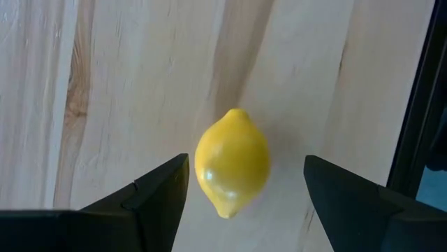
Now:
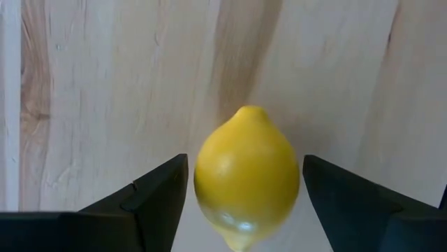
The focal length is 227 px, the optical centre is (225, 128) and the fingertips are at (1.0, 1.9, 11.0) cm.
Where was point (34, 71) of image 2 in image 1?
[79, 80]
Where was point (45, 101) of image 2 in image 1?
[84, 103]
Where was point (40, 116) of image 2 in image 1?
[79, 114]
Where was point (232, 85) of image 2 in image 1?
[225, 95]
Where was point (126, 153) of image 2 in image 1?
[143, 145]
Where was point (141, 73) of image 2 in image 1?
[157, 85]
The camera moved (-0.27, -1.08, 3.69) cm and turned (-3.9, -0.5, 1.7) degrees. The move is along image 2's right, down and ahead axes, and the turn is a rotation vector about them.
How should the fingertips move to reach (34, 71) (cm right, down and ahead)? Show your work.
Same point in image 1: (79, 80)
Lens distortion: small
Without the rotation = (79, 80) rotated by (3.9, 0.5, -1.7) degrees = (78, 68)
Parallax in x = 78 − 34 = 44 px
Pixels from centre = 78 − 225 = -147 px
Depth = (focal length × move right − pixels from centre × move ahead) ÷ parallax = (227 × (-0.27) − (-147) × 3.69) ÷ 44 = (-61.29 − (-542.43)) ÷ 44 = 481.14 ÷ 44 = 10.9 cm
Right of the camera = (x − centre x) × depth ÷ focal length = (34 − 225) × 10.9 ÷ 227 = -9.2 cm
Down from the camera = (y − centre y) × depth ÷ focal length = (71 − 128) × 10.9 ÷ 227 = -2.7 cm
From the fingertips = (right, down, depth) − fingertips = (-9.2, -2.7, 10.9) − (1.0, 1.9, 11.0) = (-10.2, -4.6, -0.1) cm
Between the fingers? no
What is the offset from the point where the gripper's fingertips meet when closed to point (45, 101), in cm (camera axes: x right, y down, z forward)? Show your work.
Same point in image 1: (84, 103)
Lens distortion: small
Without the rotation = (84, 103) rotated by (3.9, 0.5, -1.7) degrees = (85, 92)
Parallax in x = 85 − 45 = 40 px
Pixels from centre = 85 − 225 = -140 px
Depth = (focal length × move right − pixels from centre × move ahead) ÷ parallax = (227 × (-0.27) − (-140) × 3.69) ÷ 40 = (-61.29 − (-516.6)) ÷ 40 = 455.31 ÷ 40 = 11.4 cm
Right of the camera ≈ -9.2 cm
Down from the camera ≈ -1.3 cm
From the fingertips = (right, down, depth) − fingertips = (-9.2, -1.3, 11.4) − (1.0, 1.9, 11.0) = (-10.2, -3.2, 0.4) cm
Between the fingers? no
